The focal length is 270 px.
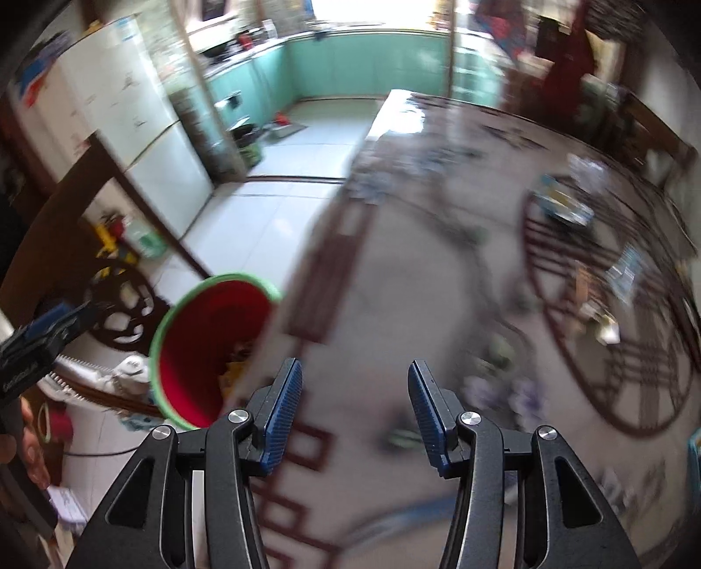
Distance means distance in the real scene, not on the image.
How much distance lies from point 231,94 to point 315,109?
35.21 inches

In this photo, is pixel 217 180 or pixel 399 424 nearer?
pixel 399 424

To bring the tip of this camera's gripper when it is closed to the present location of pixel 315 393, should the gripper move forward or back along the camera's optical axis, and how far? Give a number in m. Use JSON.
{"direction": "forward", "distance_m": 0.087}

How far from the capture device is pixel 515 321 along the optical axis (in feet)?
0.738

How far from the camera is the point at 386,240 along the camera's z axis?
0.284 metres

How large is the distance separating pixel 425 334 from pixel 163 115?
5.469 ft

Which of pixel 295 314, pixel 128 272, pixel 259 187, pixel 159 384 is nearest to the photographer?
pixel 295 314

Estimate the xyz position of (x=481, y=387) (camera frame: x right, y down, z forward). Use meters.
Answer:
(0.111, 0.078, 0.202)

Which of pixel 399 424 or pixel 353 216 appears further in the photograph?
pixel 353 216

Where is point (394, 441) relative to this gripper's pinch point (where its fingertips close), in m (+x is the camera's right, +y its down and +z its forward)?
(0.033, 0.079, 0.061)

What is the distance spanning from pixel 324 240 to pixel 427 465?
0.243 m

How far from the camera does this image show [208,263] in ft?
4.220

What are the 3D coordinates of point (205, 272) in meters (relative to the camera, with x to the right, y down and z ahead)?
(-0.329, -0.051, 0.547)

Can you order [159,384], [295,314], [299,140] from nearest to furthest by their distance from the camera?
[295,314]
[159,384]
[299,140]

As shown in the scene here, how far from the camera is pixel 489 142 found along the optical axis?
0.371 metres

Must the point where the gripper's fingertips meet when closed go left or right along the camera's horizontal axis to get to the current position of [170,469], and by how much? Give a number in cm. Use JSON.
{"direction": "left", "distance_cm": 5.2}

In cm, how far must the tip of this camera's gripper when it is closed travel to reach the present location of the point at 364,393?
9.5

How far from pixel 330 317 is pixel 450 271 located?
0.126m

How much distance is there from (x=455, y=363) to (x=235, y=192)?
1730 millimetres

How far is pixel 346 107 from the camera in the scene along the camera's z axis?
1.999 metres

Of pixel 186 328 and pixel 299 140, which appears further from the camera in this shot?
pixel 299 140

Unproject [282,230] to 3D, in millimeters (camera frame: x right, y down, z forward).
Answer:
(-349, -332, 1321)

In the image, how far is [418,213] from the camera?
0.978 ft

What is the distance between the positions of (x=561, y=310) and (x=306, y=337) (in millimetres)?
264

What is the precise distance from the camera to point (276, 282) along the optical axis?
3.853 ft

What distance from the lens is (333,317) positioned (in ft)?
0.812

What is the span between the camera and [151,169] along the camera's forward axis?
1.040 m
